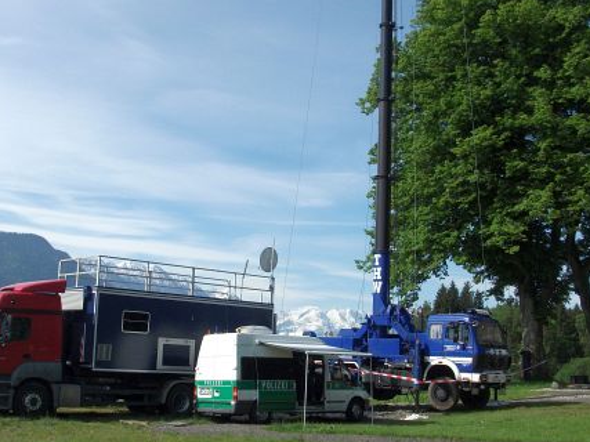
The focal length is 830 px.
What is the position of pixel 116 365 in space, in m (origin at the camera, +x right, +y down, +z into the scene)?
(-5.06, 4.10, 23.24)

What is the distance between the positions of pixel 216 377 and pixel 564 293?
26116 millimetres

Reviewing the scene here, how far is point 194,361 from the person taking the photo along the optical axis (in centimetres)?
2487

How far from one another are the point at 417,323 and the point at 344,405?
8.90m

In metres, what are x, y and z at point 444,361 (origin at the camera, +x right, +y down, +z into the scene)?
(5.06, 4.77, 28.36)

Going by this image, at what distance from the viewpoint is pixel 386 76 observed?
3163 centimetres

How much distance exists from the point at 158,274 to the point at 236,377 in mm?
5328

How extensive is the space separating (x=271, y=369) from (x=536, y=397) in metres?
14.9

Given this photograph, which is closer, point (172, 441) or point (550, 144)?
point (172, 441)

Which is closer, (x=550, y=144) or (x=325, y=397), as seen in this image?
(x=325, y=397)

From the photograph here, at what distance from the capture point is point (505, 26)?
3696cm

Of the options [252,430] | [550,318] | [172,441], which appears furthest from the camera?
[550,318]

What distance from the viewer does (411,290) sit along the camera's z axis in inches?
1550

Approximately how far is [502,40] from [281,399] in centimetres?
2246

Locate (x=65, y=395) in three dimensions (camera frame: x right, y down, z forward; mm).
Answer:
(-6273, 4783, 22311)

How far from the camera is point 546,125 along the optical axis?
35084 millimetres

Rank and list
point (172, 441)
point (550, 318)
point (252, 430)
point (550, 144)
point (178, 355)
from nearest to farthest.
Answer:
1. point (172, 441)
2. point (252, 430)
3. point (178, 355)
4. point (550, 144)
5. point (550, 318)

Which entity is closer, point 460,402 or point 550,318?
point 460,402

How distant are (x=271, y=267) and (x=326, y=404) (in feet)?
19.8

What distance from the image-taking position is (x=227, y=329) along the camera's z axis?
26.1 metres

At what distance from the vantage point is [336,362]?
23895 millimetres

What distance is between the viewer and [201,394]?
22.7 metres

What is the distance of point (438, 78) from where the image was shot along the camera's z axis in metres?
39.3
